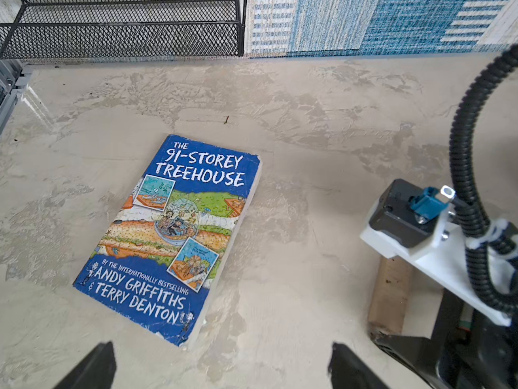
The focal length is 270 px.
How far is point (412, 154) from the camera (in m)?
0.356
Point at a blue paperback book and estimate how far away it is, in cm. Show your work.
Pixel: (154, 267)
Edge pixels: (129, 318), (223, 148)
Size in pixels = √((223 - 129)² + (318 - 148)²) = 194 px
Real size ≈ 19.4 cm
Depth = focal length × real size / size in pixels = 270 × 19.4 / 194 = 27.0 cm
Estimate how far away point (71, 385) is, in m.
0.070
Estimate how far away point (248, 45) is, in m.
0.473
